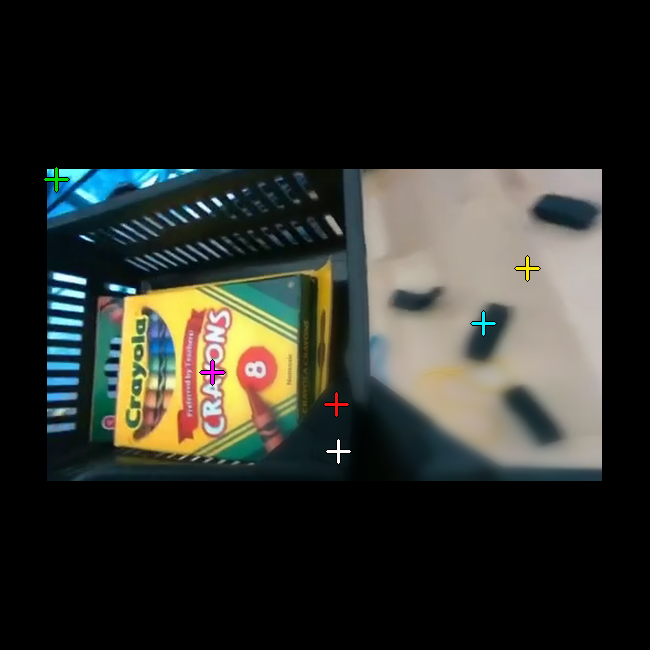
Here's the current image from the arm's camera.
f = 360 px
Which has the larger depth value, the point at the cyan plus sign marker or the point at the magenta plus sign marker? the point at the cyan plus sign marker
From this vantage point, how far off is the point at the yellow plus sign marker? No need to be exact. approx. 346 millimeters
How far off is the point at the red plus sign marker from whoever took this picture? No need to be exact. approx. 83 millimeters
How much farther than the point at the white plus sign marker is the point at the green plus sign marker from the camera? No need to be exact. approx. 1914 millimeters
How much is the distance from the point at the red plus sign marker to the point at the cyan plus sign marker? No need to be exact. approx. 289 millimeters
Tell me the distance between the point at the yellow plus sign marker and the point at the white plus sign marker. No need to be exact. approx. 352 millimeters
